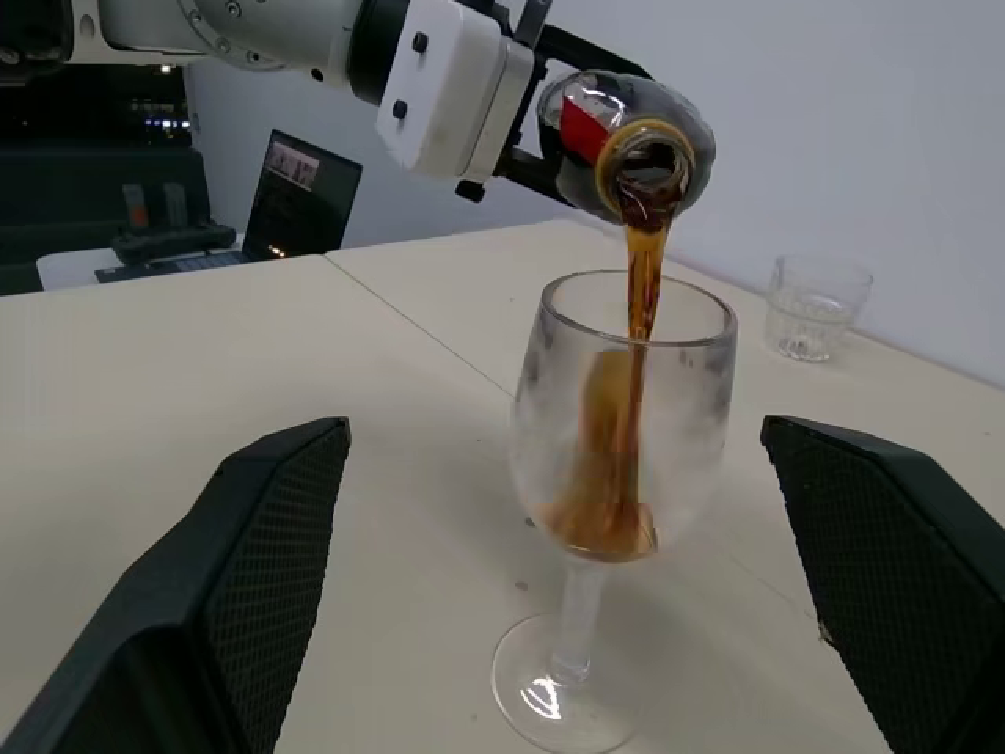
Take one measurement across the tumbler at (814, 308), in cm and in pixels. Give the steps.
True size ≈ 7.6 cm
Edges: (767, 298), (854, 318)
Apparent size = sqrt((854 - 767)^2 + (318 - 298)^2) = 89 px
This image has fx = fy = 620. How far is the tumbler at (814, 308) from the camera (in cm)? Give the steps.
Depth = focal length * true size / apparent size = 620 * 7.6 / 89 = 52.9 cm
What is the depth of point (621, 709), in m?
0.248
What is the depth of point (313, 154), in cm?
91.8
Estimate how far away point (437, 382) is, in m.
0.466
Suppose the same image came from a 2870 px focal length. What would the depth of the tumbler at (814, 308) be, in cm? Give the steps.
Depth = focal length * true size / apparent size = 2870 * 7.6 / 89 = 245.1 cm
